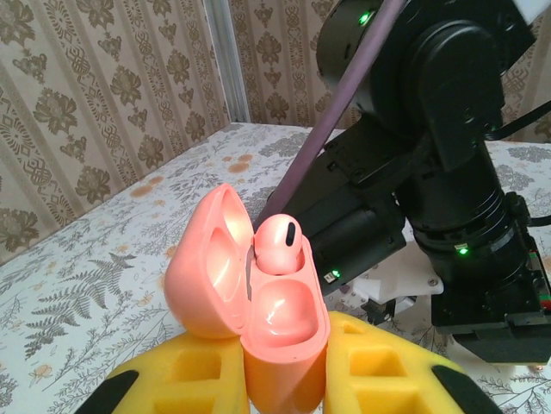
When painting this scene from back to front, would the lid be painted before the earbud at pixel [278, 237]?
no
A robot must reject the incorrect claim about distance to the camera. Which does it reject: the lid is nearer or the earbud at pixel [278, 237] is nearer?
the earbud is nearer
